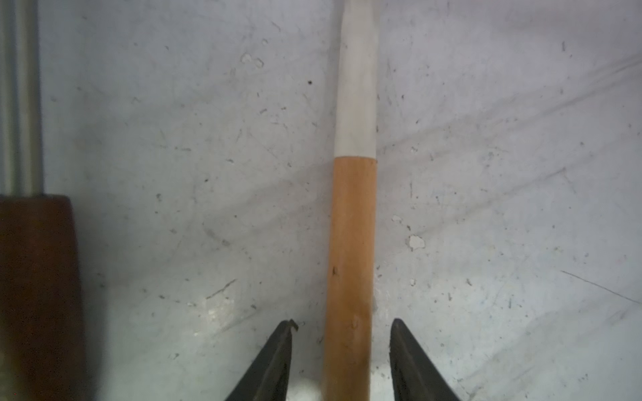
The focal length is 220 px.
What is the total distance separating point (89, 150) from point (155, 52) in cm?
4.1

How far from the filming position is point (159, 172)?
0.085m

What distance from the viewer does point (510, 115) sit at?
114 mm

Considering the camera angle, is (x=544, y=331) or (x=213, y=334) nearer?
(x=213, y=334)

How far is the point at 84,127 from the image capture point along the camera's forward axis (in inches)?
3.13

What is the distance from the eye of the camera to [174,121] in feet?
0.279

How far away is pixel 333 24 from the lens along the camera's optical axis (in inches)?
3.70

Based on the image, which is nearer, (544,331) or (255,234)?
(255,234)

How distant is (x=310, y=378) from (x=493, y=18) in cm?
18.2

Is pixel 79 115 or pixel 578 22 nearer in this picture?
pixel 79 115

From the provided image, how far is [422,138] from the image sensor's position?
106 millimetres

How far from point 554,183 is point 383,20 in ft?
0.396

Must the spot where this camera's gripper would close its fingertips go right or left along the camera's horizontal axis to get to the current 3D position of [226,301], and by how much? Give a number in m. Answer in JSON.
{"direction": "left", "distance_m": 0.044}

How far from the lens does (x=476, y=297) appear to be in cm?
11.9

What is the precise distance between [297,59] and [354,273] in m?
0.084

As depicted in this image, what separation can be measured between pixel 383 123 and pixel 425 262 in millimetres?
66

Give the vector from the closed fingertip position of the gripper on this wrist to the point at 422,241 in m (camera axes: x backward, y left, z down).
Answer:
(-0.015, -0.044, -0.032)

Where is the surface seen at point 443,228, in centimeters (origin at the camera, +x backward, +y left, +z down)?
(-11.2, -5.5, 1.2)

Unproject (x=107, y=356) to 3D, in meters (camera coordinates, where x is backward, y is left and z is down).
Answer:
(-0.086, 0.086, 0.056)

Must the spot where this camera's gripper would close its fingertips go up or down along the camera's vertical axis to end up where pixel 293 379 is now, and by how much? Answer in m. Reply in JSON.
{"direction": "down", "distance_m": 0.026}

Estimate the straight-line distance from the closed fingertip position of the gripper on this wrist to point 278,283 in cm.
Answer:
2.9

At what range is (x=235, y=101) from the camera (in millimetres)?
89

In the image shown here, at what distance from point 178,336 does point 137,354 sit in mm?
15

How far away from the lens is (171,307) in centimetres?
9.0

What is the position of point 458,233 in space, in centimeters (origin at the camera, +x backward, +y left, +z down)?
(-11.4, -6.4, 1.5)
